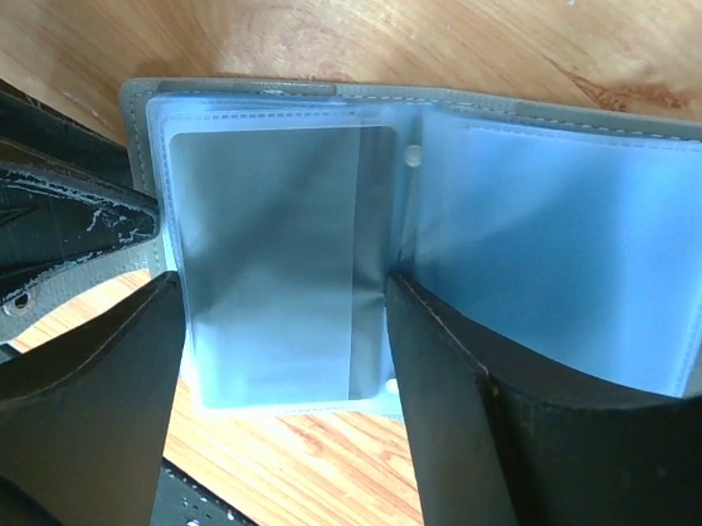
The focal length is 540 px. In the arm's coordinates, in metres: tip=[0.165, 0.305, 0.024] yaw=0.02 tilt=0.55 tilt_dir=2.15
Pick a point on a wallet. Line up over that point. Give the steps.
Wallet: at (617, 233)
Going straight down, the gripper lands at: (270, 286)
Offset right in the picture ≈ 0.081 m
Offset up in the picture ≈ 0.026 m
Picture right, in the arm's axes = (cos(yaw), sin(yaw)) = (cos(0.02), sin(0.02)) = (1.000, 0.020)
Picture up, in the arm's axes = (-sin(yaw), cos(yaw)) = (-0.020, 1.000)
Move = offset right × picture right + offset up × picture up = 0.081 × (1.000, 0.020) + 0.026 × (-0.020, 1.000) = (0.080, 0.028) m
Target = tip + move = (0.165, 0.305) + (0.080, 0.028) = (0.245, 0.333) m
Length of the move = √(0.080² + 0.028²) = 0.085 m
Already lined up (within 0.02 m)? 0.085 ≥ 0.02, so no
